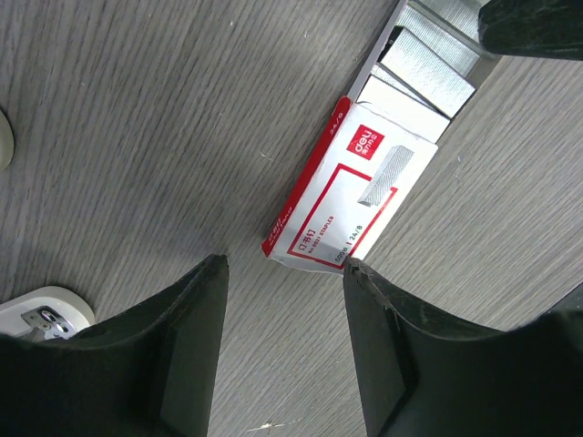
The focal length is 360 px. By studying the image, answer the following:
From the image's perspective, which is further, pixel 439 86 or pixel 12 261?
pixel 12 261

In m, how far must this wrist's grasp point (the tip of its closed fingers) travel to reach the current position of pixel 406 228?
0.058

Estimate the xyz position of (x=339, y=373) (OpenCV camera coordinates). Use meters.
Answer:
(0.028, 0.091, 0.212)

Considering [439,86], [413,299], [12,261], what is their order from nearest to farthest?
[413,299], [439,86], [12,261]

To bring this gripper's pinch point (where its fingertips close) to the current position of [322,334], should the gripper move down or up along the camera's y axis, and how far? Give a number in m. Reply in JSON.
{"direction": "down", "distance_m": 0.043}

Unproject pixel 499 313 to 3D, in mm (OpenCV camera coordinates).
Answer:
(119, 54, 204)

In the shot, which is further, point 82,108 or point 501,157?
point 501,157

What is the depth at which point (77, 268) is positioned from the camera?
0.147 metres

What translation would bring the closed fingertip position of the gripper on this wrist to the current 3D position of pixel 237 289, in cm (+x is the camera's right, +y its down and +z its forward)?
(-2.2, 1.3, 1.6)

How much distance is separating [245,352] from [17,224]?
0.390 ft

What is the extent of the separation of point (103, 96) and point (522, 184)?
171mm

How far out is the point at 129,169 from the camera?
0.129m

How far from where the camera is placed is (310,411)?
9.00 inches

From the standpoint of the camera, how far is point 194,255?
152mm

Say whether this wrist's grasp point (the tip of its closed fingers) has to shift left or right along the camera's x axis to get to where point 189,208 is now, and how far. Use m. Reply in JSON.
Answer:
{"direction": "left", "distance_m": 0.037}

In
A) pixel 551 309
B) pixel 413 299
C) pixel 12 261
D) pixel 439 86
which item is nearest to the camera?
pixel 413 299

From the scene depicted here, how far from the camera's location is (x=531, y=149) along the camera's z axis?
149 mm

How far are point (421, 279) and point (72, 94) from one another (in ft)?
0.546

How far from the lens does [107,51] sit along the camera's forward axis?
0.108 meters

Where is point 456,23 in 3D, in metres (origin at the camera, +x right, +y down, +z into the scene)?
(0.054, -0.065, 0.116)

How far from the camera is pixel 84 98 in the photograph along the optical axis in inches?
4.51

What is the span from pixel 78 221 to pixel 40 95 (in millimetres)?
47

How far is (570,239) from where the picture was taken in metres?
0.180

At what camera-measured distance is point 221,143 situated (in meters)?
0.129

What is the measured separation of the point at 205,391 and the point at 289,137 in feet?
0.294

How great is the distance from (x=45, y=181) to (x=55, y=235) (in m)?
0.023
